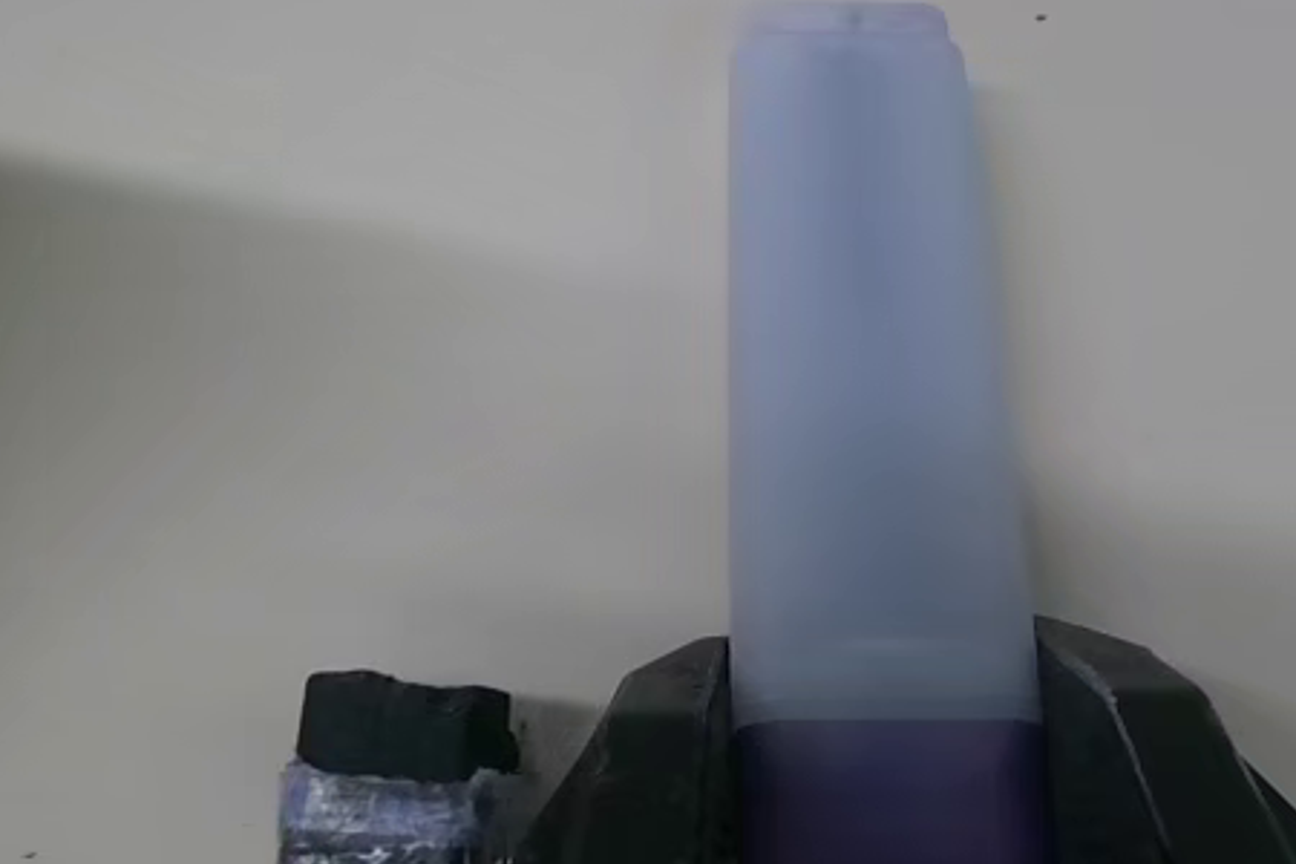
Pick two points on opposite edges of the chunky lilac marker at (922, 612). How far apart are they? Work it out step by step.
Physical size ≈ 2.3 cm
Edge pixels: (732, 614), (1029, 612)
Size in pixels = √((1029 - 732)² + (614 - 612)²) = 297 px
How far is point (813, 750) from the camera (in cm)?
8.5
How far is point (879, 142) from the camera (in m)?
0.104
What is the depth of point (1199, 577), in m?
0.109
